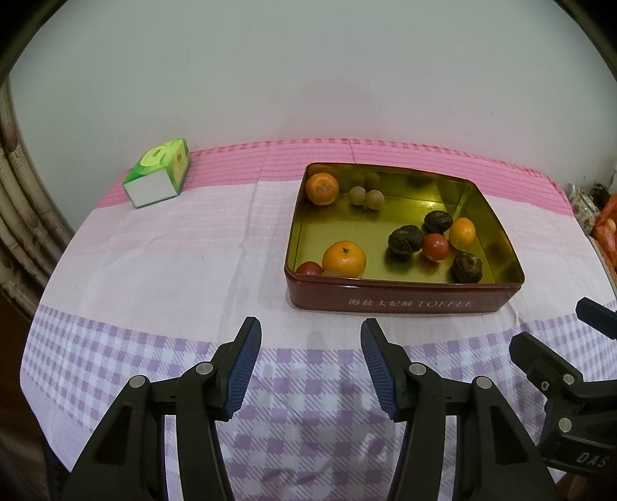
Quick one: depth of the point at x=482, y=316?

19.6 centimeters

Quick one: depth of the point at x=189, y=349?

19.0 centimeters

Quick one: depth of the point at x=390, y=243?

24.1 centimeters

